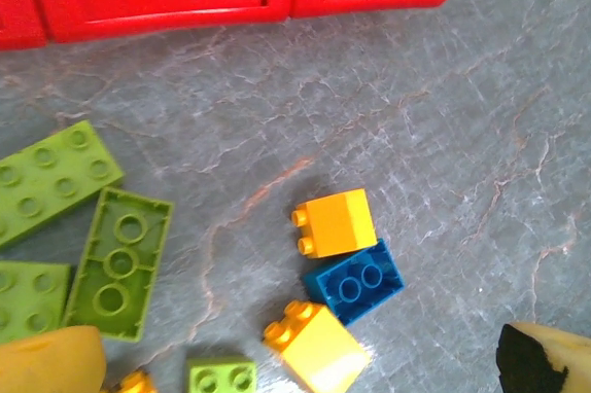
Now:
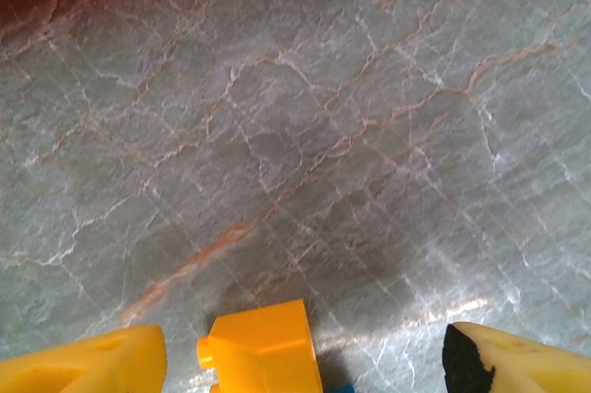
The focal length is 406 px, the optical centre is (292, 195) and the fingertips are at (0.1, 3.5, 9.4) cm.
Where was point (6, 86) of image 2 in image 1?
[187, 74]
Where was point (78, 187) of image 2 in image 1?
[222, 130]
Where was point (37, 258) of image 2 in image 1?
[196, 168]
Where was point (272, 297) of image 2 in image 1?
[323, 195]
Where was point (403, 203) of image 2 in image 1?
[378, 153]
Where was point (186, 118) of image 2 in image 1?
[279, 102]
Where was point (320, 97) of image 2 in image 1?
[340, 100]
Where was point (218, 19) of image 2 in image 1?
[294, 59]
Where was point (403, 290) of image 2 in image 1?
[381, 196]
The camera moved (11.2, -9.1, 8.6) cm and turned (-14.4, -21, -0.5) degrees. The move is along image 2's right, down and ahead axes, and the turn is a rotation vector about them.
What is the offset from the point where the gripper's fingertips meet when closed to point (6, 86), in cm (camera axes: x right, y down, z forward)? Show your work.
Match in image 1: (187, 74)
Lens distortion: small
Corrected for the turn = (187, 74) rotated by (14.4, 21, 0.5) degrees = (337, -45)
Shift in x = 337 − 6 = 331 px
Pixels from centre = 337 − 292 = 45 px
Depth = (focal length × move right − pixels from centre × move ahead) ÷ shift = (406 × 11.2 − 45 × 8.6) ÷ 331 = (4547.2 − 387) ÷ 331 = 4160.2 ÷ 331 = 12.6 cm
Right of the camera = (x − centre x) × depth ÷ focal length = (6 − 292) × 12.6 ÷ 406 = -8.9 cm
Down from the camera = (y − centre y) × depth ÷ focal length = (86 − 195) × 12.6 ÷ 406 = -3.4 cm
From the fingertips = (right, down, depth) − fingertips = (-8.9, -3.4, 12.6) − (0.1, 3.5, 9.4) = (-9.0, -6.9, 3.2) cm
Between the fingers? no
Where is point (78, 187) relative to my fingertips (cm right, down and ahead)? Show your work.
Match in image 1: (222, 130)
Lens distortion: small
Corrected for the turn = (222, 130) rotated by (14.4, 21, 0.5) degrees = (375, 17)
Shift in x = 375 − 78 = 297 px
Pixels from centre = 375 − 292 = 83 px
Depth = (focal length × move right − pixels from centre × move ahead) ÷ shift = (406 × 11.2 − 83 × 8.6) ÷ 297 = (4547.2 − 713.8) ÷ 297 = 3833.4 ÷ 297 = 12.9 cm
Right of the camera = (x − centre x) × depth ÷ focal length = (78 − 292) × 12.9 ÷ 406 = -6.8 cm
Down from the camera = (y − centre y) × depth ÷ focal length = (187 − 195) × 12.9 ÷ 406 = -0.3 cm
From the fingertips = (right, down, depth) − fingertips = (-6.8, -0.3, 12.9) − (0.1, 3.5, 9.4) = (-6.9, -3.8, 3.5) cm
Between the fingers? no
